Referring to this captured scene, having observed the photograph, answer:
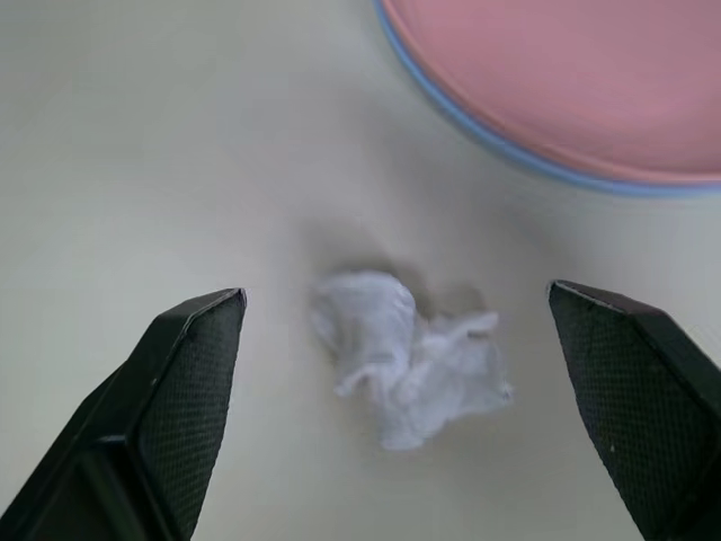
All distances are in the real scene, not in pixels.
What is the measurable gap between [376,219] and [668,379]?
4.96 inches

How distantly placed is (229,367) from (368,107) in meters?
0.136

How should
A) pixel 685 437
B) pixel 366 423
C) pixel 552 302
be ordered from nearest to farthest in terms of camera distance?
1. pixel 685 437
2. pixel 552 302
3. pixel 366 423

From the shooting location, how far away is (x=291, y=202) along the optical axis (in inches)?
7.05

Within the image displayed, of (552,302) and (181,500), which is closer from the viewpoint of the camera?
(181,500)

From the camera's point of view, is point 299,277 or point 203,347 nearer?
point 203,347

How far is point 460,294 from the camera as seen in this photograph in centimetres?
16.9

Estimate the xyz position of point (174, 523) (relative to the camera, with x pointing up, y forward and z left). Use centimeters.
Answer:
(-3.6, 6.3, 2.6)

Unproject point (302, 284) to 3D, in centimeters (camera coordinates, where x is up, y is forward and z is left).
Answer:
(-0.6, 16.9, 2.0)

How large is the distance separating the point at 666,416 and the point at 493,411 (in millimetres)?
96

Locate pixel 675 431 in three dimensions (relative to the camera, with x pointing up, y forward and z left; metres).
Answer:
(-0.022, 0.061, -0.044)

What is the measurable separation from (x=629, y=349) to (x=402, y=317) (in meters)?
0.087

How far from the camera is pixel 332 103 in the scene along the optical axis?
0.189m

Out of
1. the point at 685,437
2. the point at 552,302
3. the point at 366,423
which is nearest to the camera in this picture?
the point at 685,437

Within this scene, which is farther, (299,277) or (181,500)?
(299,277)

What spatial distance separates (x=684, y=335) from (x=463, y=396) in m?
0.093

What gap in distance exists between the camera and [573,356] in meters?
0.090

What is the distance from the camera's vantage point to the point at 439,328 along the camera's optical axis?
0.510 ft

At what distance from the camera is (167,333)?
6.9 cm

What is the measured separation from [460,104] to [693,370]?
139 millimetres

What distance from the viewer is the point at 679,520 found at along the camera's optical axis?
6.0cm

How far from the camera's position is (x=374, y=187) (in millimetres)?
181

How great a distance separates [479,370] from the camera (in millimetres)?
153
